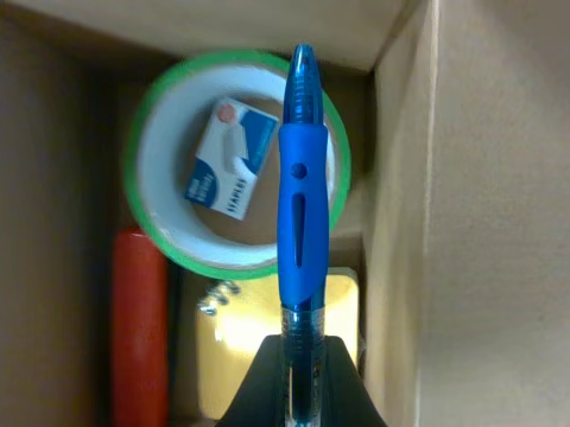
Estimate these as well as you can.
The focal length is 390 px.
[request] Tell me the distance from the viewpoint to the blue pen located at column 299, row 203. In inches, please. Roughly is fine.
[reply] 3 in
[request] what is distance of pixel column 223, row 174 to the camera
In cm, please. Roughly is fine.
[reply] 19 cm
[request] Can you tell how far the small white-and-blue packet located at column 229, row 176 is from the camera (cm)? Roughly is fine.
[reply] 19 cm
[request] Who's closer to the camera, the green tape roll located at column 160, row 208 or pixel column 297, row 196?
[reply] Pixel column 297, row 196
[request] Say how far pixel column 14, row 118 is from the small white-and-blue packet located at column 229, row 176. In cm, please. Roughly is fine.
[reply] 8 cm
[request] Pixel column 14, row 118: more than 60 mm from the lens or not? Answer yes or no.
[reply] Yes
